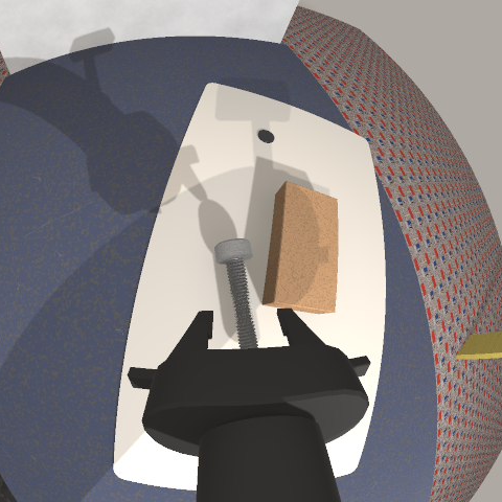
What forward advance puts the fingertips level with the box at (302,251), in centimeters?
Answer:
6.5 centimeters along the approach axis.
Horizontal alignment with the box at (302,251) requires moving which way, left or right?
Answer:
Hmm, right.
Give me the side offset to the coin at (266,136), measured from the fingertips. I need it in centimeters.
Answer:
I'd say 3.7 centimeters right.
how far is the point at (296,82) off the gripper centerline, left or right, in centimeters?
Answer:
Close to 10.8 centimeters right.
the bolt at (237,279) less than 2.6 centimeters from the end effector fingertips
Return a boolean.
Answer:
false
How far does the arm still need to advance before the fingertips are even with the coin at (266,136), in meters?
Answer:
Around 0.176 meters forward.
